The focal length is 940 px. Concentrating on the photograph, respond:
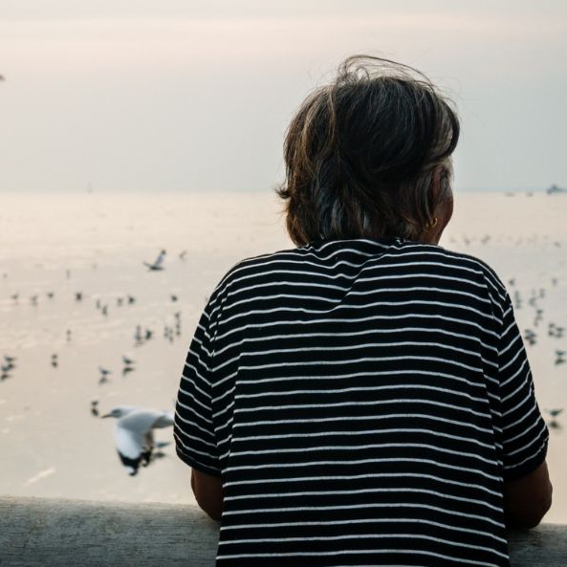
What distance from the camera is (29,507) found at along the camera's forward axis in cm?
190

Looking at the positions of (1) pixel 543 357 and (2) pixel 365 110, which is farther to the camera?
(1) pixel 543 357

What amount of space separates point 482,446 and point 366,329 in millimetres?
249

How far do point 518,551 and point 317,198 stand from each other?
0.75 meters

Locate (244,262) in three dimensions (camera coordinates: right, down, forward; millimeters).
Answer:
(-66, -36, 1587)

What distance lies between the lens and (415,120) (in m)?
1.61

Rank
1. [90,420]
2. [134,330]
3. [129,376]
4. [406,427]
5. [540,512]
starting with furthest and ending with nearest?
[134,330] > [129,376] > [90,420] > [540,512] > [406,427]

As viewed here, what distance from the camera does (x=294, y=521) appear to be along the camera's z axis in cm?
141

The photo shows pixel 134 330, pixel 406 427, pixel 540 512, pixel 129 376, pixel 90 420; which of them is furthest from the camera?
pixel 134 330

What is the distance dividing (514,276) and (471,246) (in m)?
18.0

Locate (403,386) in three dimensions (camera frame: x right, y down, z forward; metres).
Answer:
(0.18, 0.16, 1.41)

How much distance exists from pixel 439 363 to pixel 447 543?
0.27 meters

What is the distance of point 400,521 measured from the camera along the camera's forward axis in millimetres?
1364

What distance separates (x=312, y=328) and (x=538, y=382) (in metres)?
19.2

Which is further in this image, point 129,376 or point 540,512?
point 129,376

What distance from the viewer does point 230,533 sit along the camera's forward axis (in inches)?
57.1

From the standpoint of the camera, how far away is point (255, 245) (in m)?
61.5

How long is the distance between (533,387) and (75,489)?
1343cm

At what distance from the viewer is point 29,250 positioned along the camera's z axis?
67.0 metres

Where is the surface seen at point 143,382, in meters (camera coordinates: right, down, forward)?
(-2.97, 2.12, 19.91)

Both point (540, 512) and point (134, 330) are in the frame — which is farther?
point (134, 330)

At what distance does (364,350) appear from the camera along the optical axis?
56.2 inches

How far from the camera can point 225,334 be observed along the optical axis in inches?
61.5
